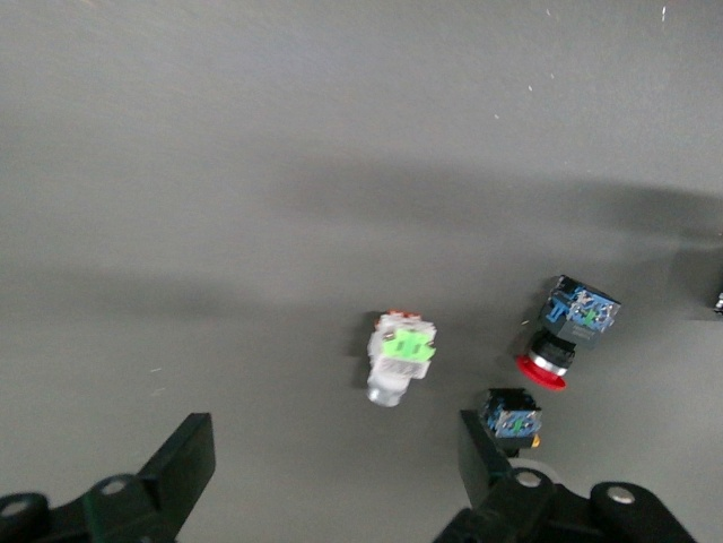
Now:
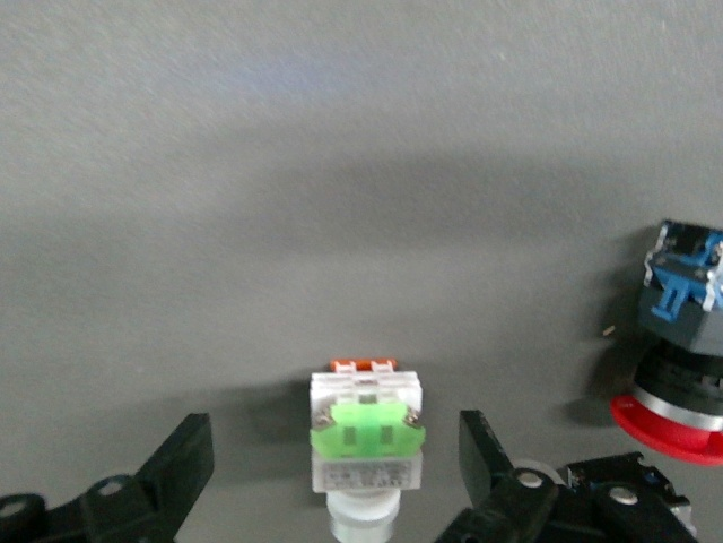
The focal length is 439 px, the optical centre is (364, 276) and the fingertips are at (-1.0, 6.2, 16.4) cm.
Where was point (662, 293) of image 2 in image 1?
[552, 308]
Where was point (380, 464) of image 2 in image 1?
[409, 363]
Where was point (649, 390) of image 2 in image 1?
[536, 352]
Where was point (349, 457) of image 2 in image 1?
[396, 356]
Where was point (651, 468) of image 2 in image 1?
[528, 396]
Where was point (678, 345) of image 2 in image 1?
[553, 334]
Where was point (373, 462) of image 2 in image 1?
[407, 361]
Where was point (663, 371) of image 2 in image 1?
[544, 345]
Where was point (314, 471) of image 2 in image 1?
[377, 360]
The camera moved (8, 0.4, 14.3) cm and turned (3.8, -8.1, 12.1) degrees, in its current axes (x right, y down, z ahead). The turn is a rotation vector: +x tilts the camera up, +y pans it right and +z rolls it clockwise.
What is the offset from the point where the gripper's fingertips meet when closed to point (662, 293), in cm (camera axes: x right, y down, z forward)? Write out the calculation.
Same point in image 1: (552, 308)
Lens distortion: small
Without the rotation = (552, 308) rotated by (-3.8, 8.1, -12.1) degrees = (637, 290)
Shift in x = 637 - 662 = -25 px
Pixels from centre = 637 - 364 = 273 px
Depth = (focal length × move right - pixels from centre × move ahead) / shift = (439 × 8 - 273 × 14.3) / (-25) = (3512 - 3903.9) / (-25) = -391.9 / (-25) = 15.7 cm
Right of the camera = (x - centre x) × depth / focal length = (662 - 364) × 15.7 / 439 = 10.7 cm
Down from the camera = (y - centre y) × depth / focal length = (293 - 276) × 15.7 / 439 = 0.6 cm
Offset = (right, down, depth) - fingertips = (10.7, 0.6, 15.7) - (-1.0, 6.2, 16.4) = (11.7, -5.6, -0.7) cm
Between the fingers? no
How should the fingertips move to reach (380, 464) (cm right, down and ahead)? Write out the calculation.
Same point in image 1: (409, 363)
Lens distortion: small
Without the rotation = (409, 363) rotated by (-3.8, 8.1, -12.1) degrees = (495, 378)
Shift in x = 495 - 380 = 115 px
Pixels from centre = 495 - 364 = 131 px
Depth = (focal length × move right - pixels from centre × move ahead) / shift = (439 × 8 - 131 × 14.3) / 115 = (3512 - 1873.3) / 115 = 1638.7 / 115 = 14.2 cm
Right of the camera = (x - centre x) × depth / focal length = (380 - 364) × 14.2 / 439 = 0.5 cm
Down from the camera = (y - centre y) × depth / focal length = (464 - 276) × 14.2 / 439 = 6.1 cm
Offset = (right, down, depth) - fingertips = (0.5, 6.1, 14.2) - (-1.0, 6.2, 16.4) = (1.5, -0.1, -2.2) cm
Between the fingers? yes
